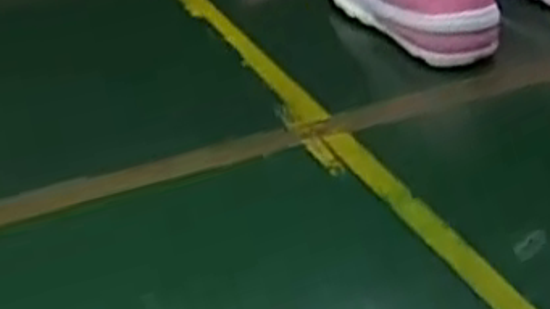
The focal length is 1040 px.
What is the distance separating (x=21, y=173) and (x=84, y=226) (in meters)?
0.49

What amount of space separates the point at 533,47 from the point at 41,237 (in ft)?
1.58

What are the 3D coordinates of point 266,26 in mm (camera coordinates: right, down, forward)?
(-9, -158, 1302)

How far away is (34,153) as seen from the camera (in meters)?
1.22

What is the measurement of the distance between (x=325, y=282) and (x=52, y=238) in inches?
8.29

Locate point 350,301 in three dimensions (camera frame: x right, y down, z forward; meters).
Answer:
(0.048, 0.094, 0.655)

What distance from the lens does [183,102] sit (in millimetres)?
1159

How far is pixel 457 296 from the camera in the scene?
65.0 centimetres

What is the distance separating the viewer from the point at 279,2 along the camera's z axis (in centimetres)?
127.2

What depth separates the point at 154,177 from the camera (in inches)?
30.93

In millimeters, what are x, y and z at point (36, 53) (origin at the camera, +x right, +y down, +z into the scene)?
(-262, -110, 1176)

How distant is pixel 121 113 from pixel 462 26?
0.45 m

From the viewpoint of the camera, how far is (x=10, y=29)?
116.8 cm

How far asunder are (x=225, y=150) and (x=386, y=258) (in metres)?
0.17

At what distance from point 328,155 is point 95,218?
17.8 centimetres

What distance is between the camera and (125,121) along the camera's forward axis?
46.79 inches

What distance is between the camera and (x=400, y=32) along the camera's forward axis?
0.92m

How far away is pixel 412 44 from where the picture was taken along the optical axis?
0.91 meters
